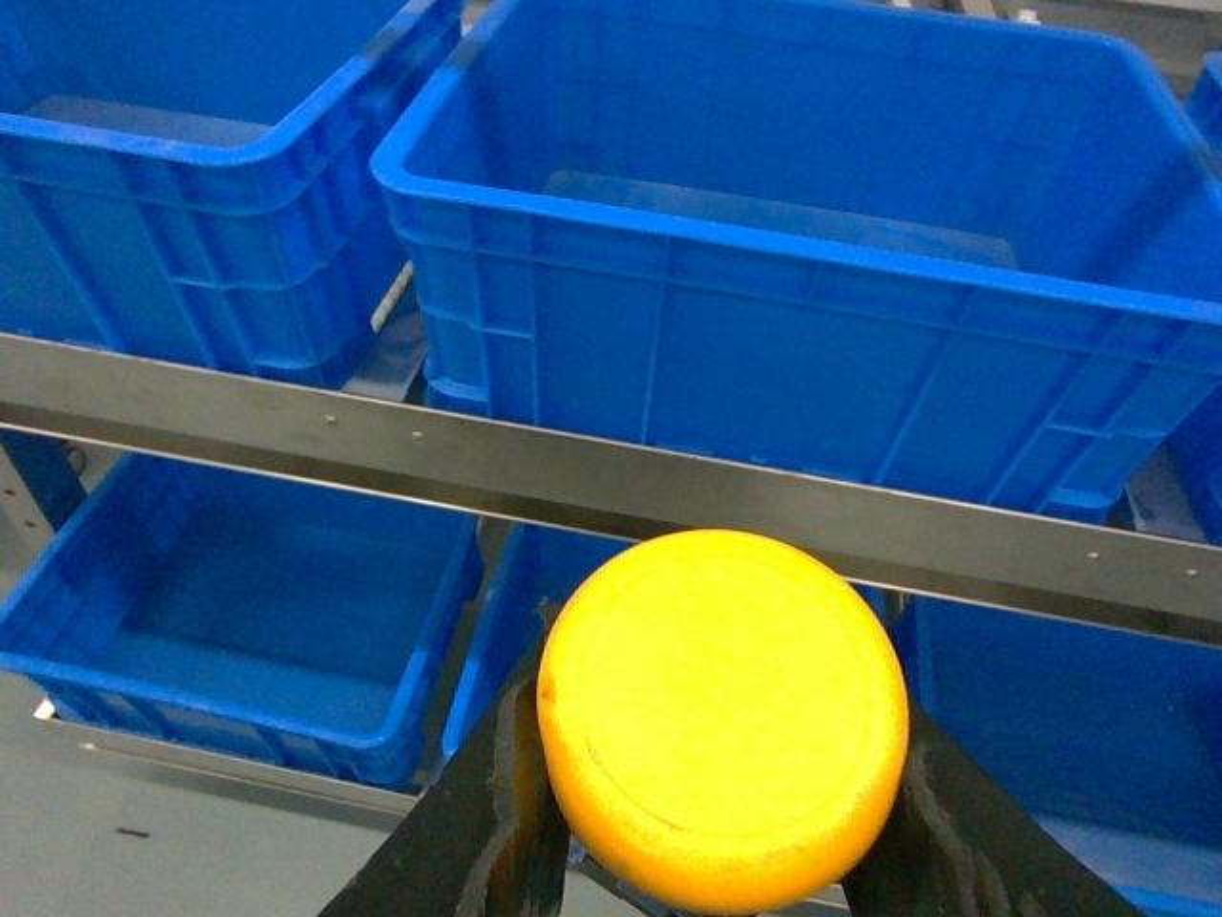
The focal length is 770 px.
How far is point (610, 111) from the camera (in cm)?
61.2
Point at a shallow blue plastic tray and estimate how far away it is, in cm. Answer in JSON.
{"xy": [739, 300], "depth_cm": 36.1}
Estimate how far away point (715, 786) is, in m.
0.067
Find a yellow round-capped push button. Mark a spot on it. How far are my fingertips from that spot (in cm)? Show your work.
Where the fingertips would meet: at (689, 650), depth ≈ 10.1 cm
Yellow round-capped push button: at (722, 702), depth ≈ 7.2 cm
Forward = object depth − fingertip depth = 7.2 − 10.1 = -2.9 cm
Right of the fingertips ≈ 0.0 cm
Down from the fingertips ≈ -0.2 cm
Total distance = √(forward² + right² + down²) = √((-2.9)² + 0.0² + (-0.2)²) = 2.9 cm
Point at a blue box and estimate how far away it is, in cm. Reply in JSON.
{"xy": [180, 564], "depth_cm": 97.8}
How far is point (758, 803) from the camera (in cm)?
6.7
